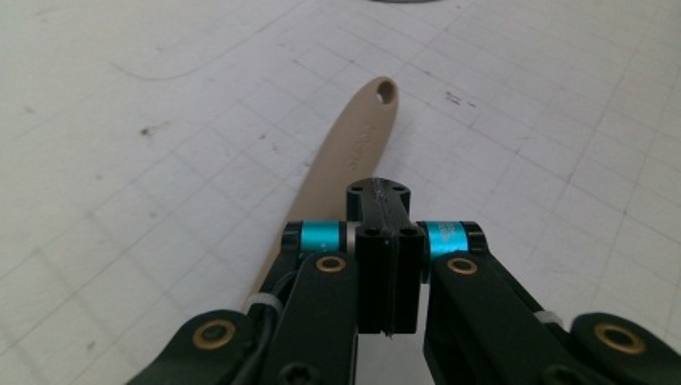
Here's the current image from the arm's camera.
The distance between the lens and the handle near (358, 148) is 0.125 m.
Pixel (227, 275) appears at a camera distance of 0.124 m.
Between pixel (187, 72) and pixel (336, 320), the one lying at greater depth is pixel (187, 72).
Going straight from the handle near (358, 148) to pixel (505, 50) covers 0.131 m.
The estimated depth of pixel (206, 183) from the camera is 0.144 m.
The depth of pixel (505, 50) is 0.198 m.
